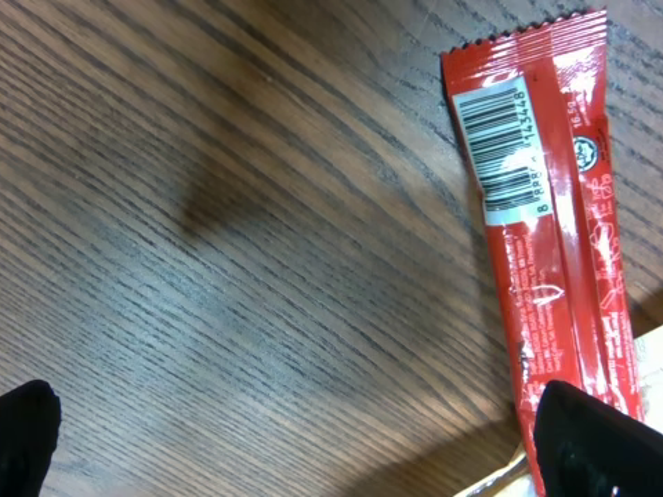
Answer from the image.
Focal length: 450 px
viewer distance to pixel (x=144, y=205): 12.0 centimetres.
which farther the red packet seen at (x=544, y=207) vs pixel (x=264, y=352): Pixel (x=264, y=352).
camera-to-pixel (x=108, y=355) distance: 13.9 centimetres.
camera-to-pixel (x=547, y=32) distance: 10.3 centimetres.
